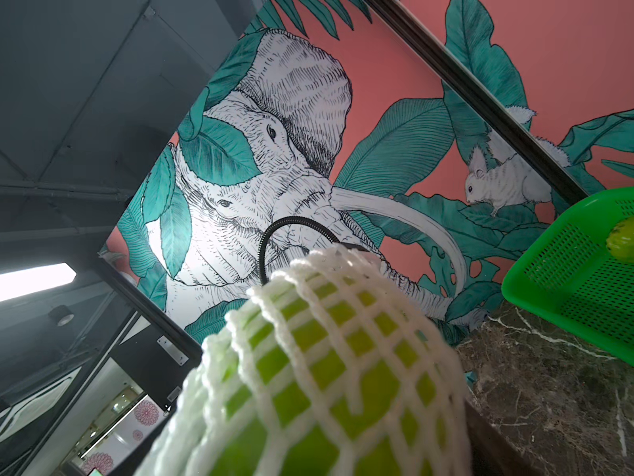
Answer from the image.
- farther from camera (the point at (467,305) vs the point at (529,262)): the point at (467,305)
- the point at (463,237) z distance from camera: 71.0 centimeters
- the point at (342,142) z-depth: 70.6 centimeters
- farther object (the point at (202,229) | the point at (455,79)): the point at (202,229)
